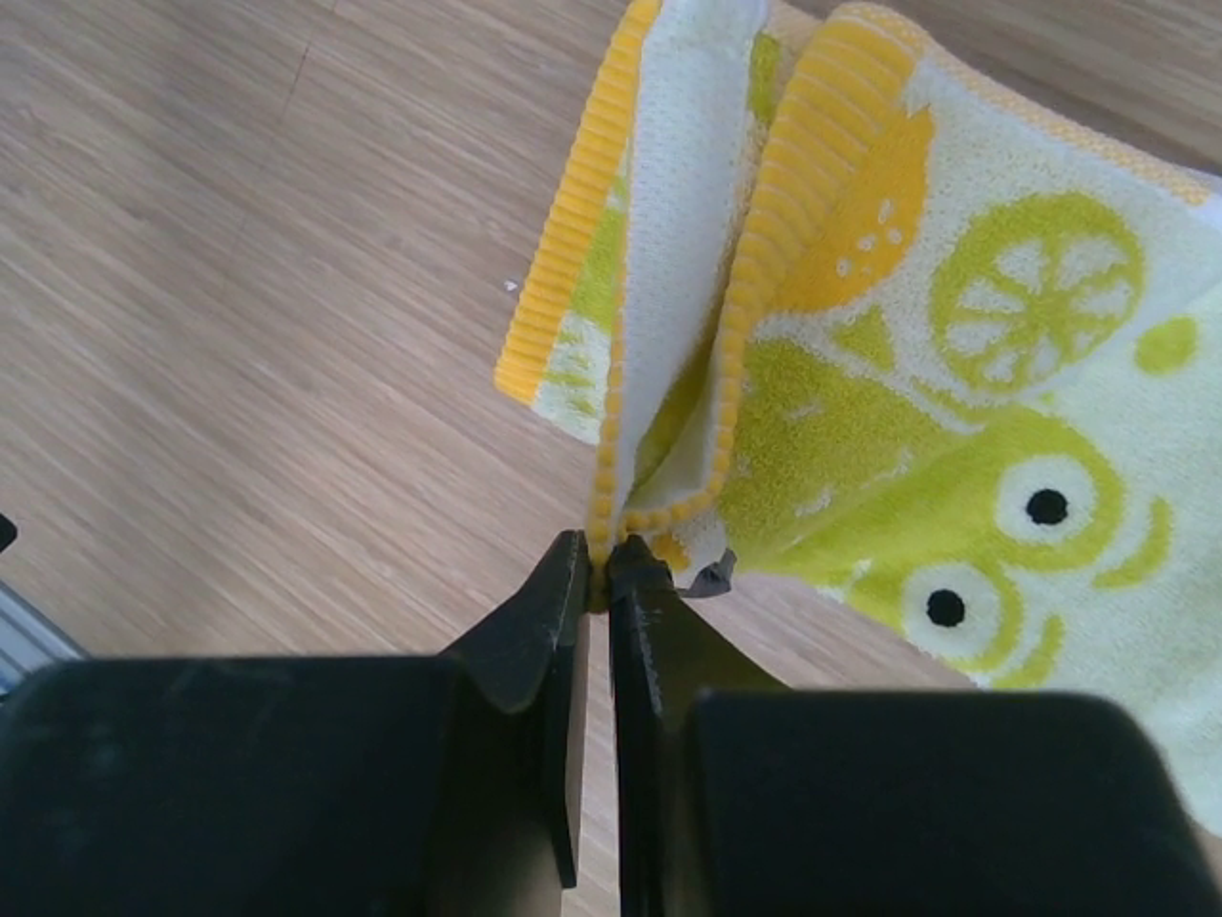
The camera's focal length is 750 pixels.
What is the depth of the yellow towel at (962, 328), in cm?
18.2
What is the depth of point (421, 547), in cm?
28.7
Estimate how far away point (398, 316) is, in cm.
26.1
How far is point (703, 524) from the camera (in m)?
0.177
